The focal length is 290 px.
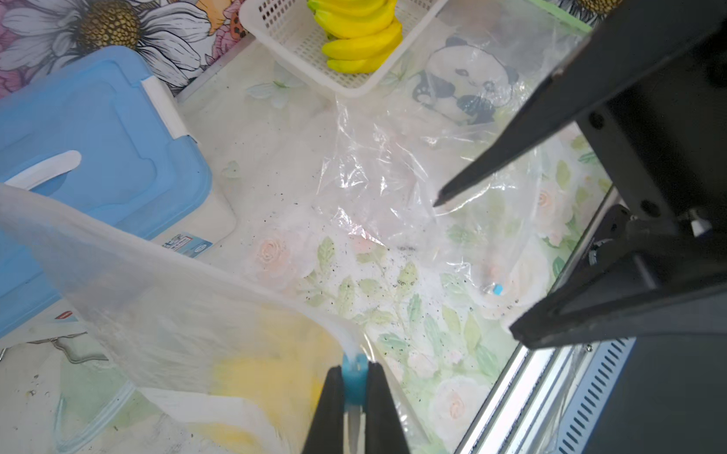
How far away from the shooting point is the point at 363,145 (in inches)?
20.92

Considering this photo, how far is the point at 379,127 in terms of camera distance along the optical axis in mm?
541

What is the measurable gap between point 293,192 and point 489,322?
37.5 centimetres

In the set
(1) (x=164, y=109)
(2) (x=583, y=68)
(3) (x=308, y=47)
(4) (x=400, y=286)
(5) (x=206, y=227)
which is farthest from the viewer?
(3) (x=308, y=47)

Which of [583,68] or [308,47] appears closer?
[583,68]

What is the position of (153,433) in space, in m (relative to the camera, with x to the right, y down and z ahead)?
(-0.291, 0.268, 0.406)

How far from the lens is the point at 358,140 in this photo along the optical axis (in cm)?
53.4

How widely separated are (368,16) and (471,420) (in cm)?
63.8

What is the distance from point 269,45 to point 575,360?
0.656 m

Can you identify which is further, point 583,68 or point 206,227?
point 206,227

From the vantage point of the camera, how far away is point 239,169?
514 mm

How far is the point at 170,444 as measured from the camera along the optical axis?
40.3 cm

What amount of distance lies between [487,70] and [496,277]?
385 millimetres

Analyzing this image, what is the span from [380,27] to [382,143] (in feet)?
0.637

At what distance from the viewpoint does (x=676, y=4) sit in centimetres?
7.3

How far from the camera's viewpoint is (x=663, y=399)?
0.440m

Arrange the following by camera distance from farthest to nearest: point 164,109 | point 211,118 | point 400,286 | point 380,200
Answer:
1. point 211,118
2. point 380,200
3. point 400,286
4. point 164,109

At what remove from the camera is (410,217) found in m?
0.498

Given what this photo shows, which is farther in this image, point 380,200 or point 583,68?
point 380,200

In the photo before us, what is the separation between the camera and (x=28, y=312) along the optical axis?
11.17 inches

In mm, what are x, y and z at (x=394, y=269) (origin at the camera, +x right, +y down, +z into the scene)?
(48, 63, 475)

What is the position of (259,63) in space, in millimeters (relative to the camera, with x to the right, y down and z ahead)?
(-211, -308, 575)

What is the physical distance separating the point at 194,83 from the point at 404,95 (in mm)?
412
